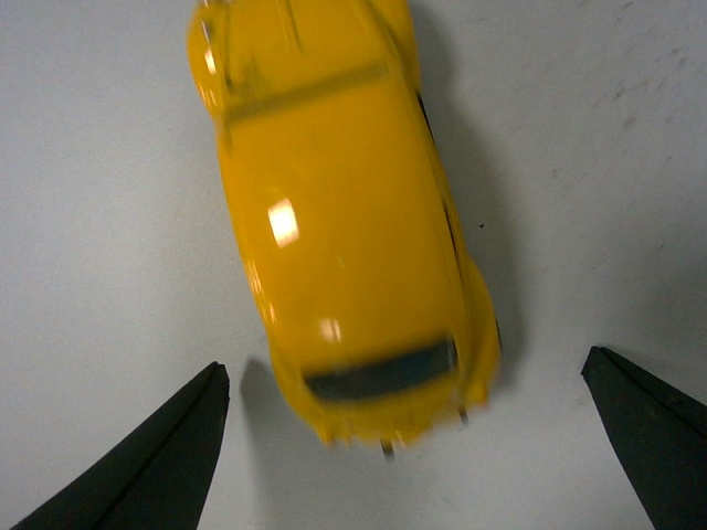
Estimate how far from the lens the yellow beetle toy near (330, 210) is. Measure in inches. 2.9in
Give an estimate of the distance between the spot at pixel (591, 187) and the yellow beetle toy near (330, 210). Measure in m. 0.061m
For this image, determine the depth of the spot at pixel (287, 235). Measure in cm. 7.4cm
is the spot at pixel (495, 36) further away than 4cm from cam yes
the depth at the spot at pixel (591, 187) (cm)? 9.6cm
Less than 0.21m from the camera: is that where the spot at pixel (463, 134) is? yes
